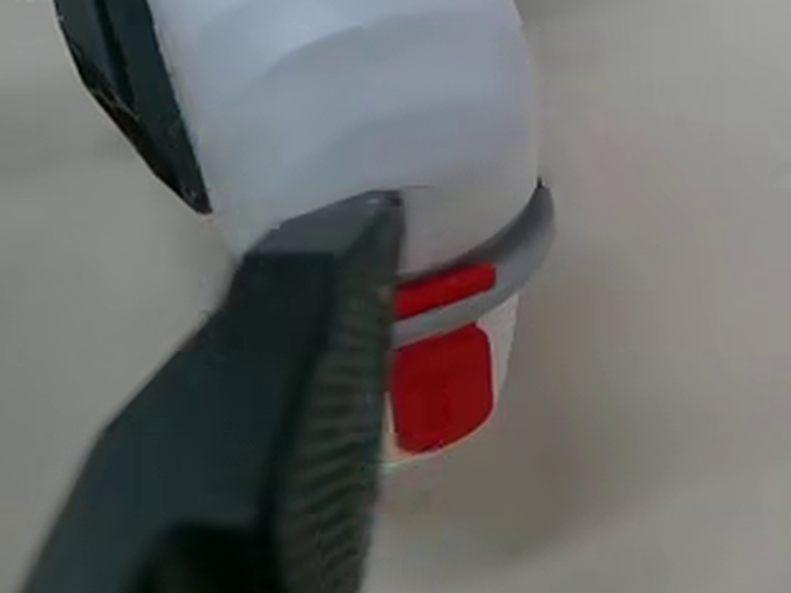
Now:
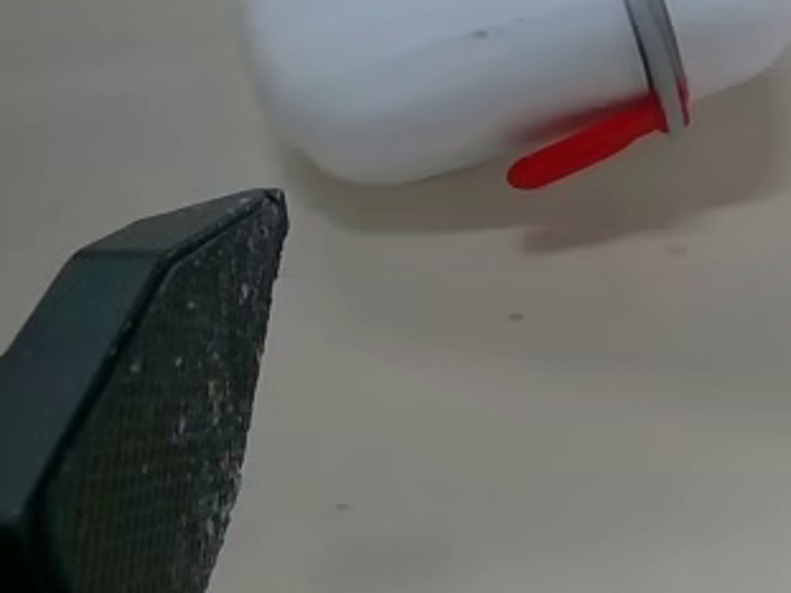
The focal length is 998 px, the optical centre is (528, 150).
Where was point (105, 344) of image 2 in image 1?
on the gripper
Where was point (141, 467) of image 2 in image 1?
on the gripper
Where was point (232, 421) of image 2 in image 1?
on the gripper
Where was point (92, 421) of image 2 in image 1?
on the gripper
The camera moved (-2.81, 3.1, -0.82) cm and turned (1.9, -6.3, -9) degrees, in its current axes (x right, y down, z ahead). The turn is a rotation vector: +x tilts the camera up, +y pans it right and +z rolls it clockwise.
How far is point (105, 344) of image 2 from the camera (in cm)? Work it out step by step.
Same point in image 1: it moves with the camera, so can't triangulate
Estimated depth ≈ 6.5 cm
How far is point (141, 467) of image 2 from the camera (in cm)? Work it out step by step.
Same point in image 1: it moves with the camera, so can't triangulate
Estimated depth ≈ 6.7 cm
